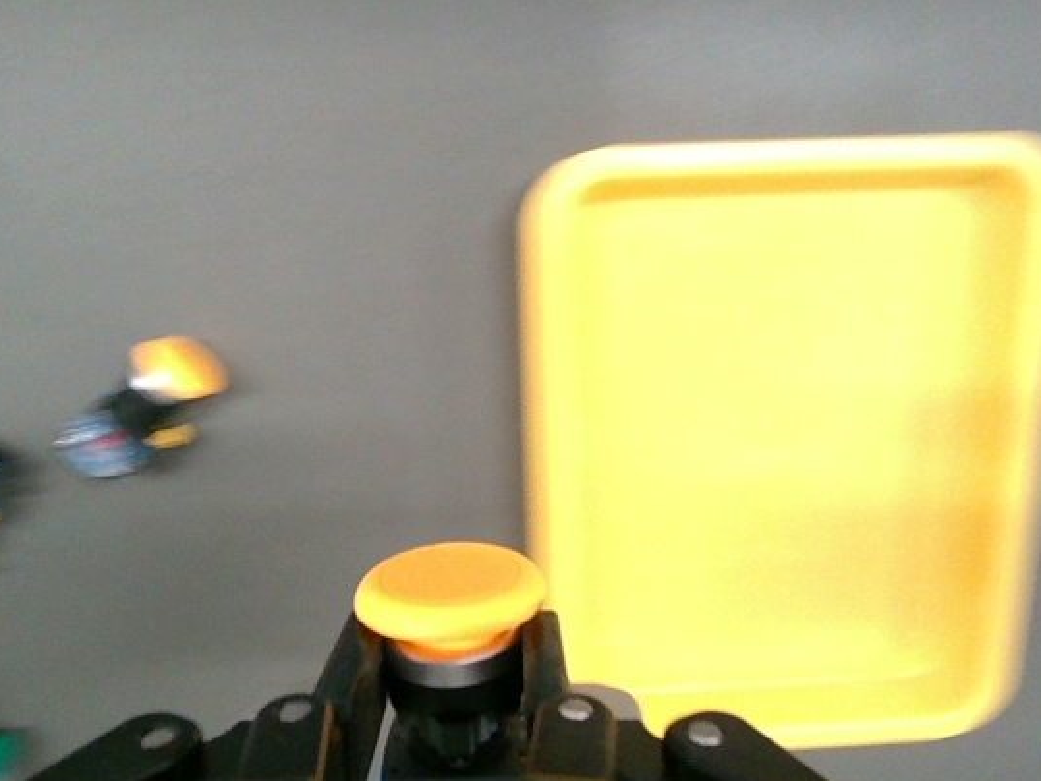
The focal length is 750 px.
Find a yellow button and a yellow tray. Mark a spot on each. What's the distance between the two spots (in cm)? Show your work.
Yellow button: pixel (449, 602), depth ≈ 14.3 cm
Yellow tray: pixel (792, 341), depth ≈ 40.3 cm
Gap across the image ≈ 18.7 cm
Depth gap = 40.3 - 14.3 = 26.0 cm
Straight-line distance = √(gap across the image² + depth gap²) = √(18.7² + 26.0²) = 32.0 cm
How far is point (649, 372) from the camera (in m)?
0.404
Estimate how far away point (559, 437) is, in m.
0.391
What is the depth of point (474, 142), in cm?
37.8
